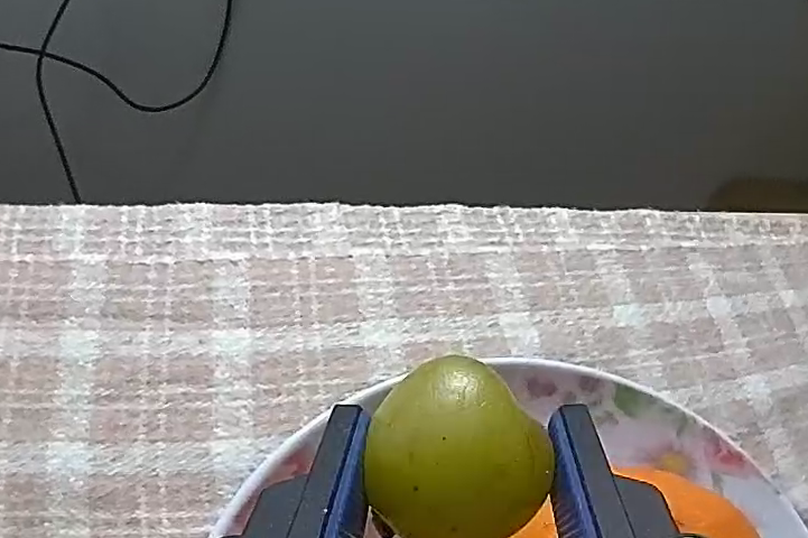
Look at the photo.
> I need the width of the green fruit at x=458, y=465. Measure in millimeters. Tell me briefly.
About 30 millimeters across.
